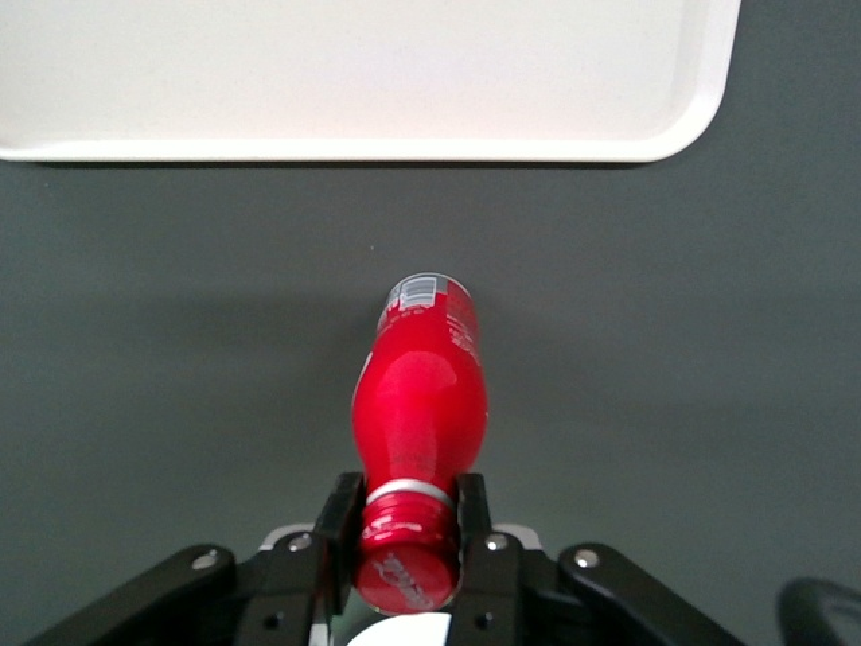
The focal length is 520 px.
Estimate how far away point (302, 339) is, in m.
0.302
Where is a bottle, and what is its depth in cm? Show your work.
Location: (417, 404)
Edge pixels: (355, 444), (480, 444)
Apparent size = 480 − 355 = 125 px
Actual size ≈ 4.2 cm
Distance from the camera = focal length × actual size ÷ apparent size = 520 × 4.2 ÷ 125 = 17.5 cm
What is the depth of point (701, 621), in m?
0.083
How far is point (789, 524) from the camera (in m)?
0.355
